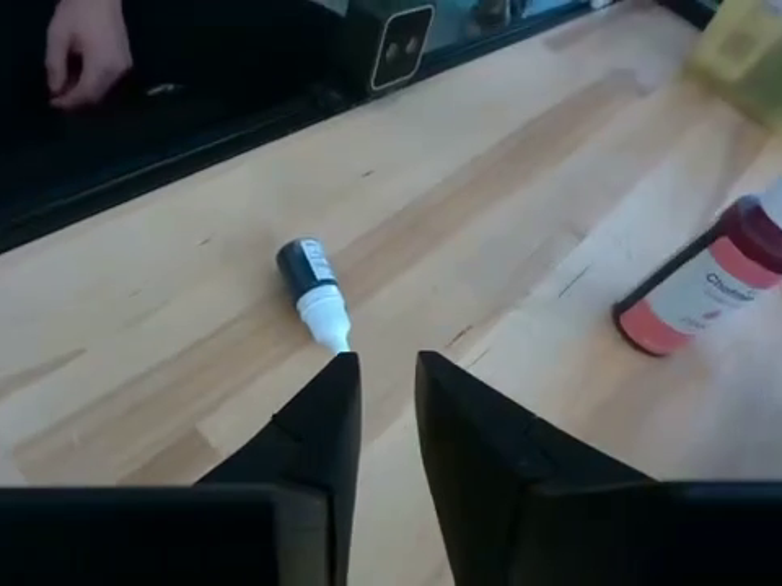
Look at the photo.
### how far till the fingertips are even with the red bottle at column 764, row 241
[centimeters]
Around 9.4 cm to go.

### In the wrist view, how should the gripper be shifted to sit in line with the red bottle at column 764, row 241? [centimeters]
Just 14.4 cm right and 0.5 cm up.

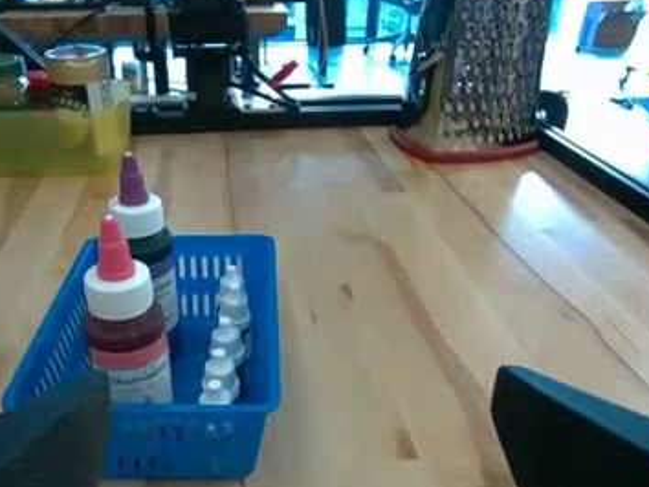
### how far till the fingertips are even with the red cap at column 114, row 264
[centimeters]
Around 13.5 cm to go.

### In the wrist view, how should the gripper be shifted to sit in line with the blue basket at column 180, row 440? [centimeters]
Just 4.5 cm left and 8.7 cm down.

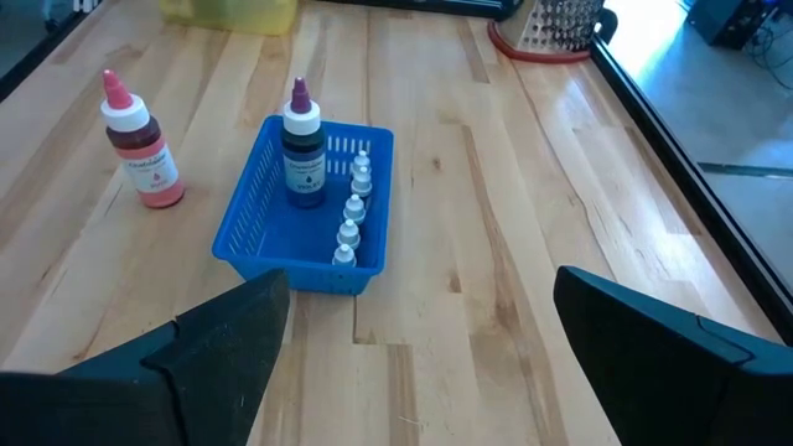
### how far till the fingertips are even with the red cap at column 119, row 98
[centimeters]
Around 19.3 cm to go.

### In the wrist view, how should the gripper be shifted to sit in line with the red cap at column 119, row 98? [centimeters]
Just 20.1 cm left and 3.9 cm up.

